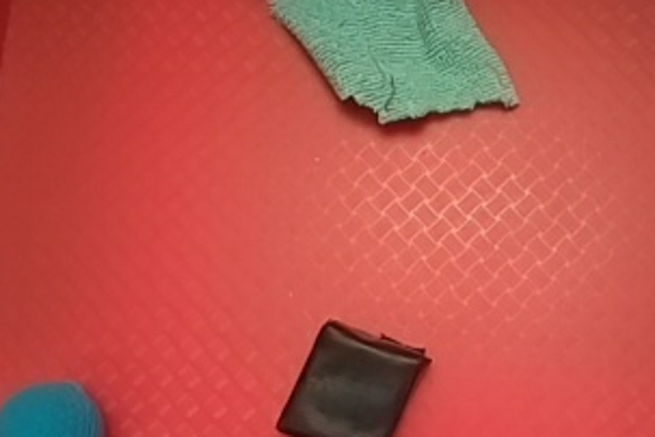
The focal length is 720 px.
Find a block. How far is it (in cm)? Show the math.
Location: (351, 396)
Opposite edges: (303, 369), (401, 415)
Size in pixels = sqrt((401 - 303)^2 + (415 - 369)^2) = 108 px
Real size: about 4.2 cm
Depth = focal length * real size / size in pixels = 720 * 4.2 / 108 = 28.0 cm
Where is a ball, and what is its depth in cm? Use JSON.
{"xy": [52, 435], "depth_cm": 26.8}
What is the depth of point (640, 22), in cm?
30.4
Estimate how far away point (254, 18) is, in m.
0.31
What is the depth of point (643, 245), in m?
0.29
